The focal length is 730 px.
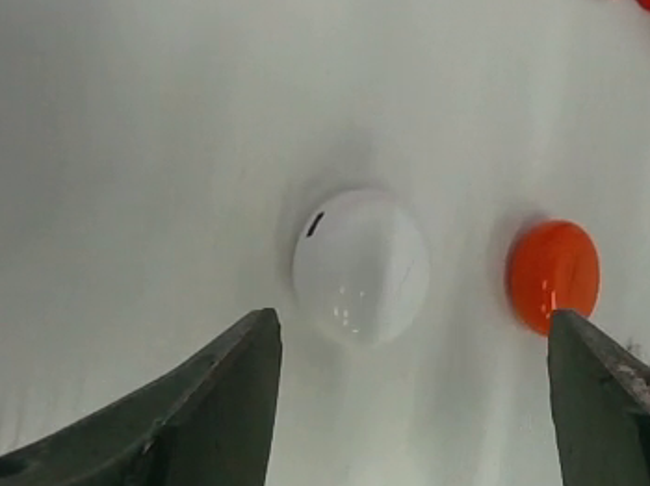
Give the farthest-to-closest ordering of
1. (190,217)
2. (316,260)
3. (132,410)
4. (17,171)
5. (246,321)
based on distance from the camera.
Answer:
(316,260)
(190,217)
(17,171)
(246,321)
(132,410)

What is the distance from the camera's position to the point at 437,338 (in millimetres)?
266

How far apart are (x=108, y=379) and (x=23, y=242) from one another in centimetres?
4.0

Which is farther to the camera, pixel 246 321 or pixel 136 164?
pixel 136 164

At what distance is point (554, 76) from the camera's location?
30.5cm

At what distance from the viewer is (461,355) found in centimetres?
27.5

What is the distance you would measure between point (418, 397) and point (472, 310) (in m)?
0.04

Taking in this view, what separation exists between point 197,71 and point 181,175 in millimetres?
29

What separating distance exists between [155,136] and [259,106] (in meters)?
0.03

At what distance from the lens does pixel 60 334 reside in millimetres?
183

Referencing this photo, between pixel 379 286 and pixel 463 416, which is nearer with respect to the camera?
pixel 379 286

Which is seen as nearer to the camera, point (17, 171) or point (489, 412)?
point (17, 171)

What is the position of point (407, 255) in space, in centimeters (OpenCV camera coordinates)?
(2.8, 0.4, 24.0)

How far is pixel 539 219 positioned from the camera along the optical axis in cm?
30.2

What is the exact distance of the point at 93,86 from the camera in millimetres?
184

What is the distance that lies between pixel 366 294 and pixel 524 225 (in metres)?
0.10

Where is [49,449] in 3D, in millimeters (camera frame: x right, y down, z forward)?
(-31, 23, 87)

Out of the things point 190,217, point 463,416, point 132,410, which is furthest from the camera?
point 463,416

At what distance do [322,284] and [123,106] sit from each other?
3.07 inches

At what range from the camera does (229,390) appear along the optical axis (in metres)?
0.11

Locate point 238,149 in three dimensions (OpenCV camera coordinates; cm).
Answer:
(-2.4, -2.7, 21.0)

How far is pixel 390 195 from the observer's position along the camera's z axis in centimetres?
24.3

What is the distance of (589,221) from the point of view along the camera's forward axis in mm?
327
